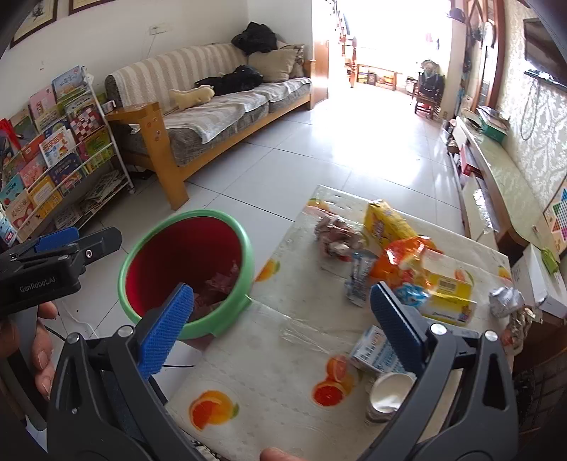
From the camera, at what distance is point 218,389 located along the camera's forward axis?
0.21m

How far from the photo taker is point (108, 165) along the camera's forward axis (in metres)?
1.25

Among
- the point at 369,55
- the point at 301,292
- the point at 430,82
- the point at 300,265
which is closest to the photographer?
the point at 301,292

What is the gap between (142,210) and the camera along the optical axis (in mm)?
1126

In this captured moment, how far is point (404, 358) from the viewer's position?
67 mm

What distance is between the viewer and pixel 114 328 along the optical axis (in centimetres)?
63.3

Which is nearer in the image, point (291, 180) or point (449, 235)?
point (449, 235)

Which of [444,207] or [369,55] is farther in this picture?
[369,55]

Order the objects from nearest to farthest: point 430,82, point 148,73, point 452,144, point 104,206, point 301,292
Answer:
point 301,292 → point 148,73 → point 104,206 → point 452,144 → point 430,82

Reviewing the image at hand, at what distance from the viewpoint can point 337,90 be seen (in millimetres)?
2881

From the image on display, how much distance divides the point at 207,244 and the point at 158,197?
998mm

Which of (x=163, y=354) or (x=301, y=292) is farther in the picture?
(x=301, y=292)

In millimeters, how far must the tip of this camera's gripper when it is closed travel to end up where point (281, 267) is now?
224

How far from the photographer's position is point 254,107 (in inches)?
51.88

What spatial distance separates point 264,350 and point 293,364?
0.04 meters

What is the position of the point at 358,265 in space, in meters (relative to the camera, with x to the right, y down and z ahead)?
(0.117, 0.066, 0.318)

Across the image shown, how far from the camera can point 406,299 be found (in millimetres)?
208

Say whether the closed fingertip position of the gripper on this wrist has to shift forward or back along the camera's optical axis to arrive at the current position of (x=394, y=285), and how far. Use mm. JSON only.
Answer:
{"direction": "forward", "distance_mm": 114}

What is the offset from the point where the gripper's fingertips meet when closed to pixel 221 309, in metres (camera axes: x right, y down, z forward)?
(-0.081, 0.078, 0.135)

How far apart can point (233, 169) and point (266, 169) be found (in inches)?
8.73

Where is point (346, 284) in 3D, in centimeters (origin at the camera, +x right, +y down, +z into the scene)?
(9.6, 9.2, 30.6)

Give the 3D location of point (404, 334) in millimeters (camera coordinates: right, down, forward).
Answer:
(50, 46, 71)

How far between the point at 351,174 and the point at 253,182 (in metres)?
0.61

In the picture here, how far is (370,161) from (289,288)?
1.36 m

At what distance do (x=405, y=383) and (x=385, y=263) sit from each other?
175 millimetres

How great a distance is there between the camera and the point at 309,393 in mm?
212

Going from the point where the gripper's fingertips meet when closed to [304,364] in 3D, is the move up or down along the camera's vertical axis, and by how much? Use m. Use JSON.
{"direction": "down", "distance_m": 0.150}
